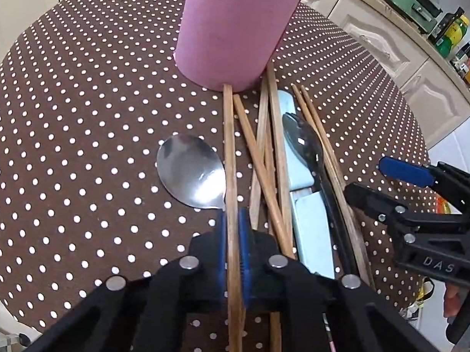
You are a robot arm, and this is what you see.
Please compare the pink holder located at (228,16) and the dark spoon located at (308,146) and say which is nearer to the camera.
The pink holder, I think.

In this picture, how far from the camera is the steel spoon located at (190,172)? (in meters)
0.141 m.

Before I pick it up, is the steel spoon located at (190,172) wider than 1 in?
yes

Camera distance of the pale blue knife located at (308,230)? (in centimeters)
It's 14.1 cm away.

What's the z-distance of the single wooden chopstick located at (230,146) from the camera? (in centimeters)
Approximately 15.1 cm.

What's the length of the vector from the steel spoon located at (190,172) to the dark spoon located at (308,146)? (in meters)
Roughly 0.089 m.

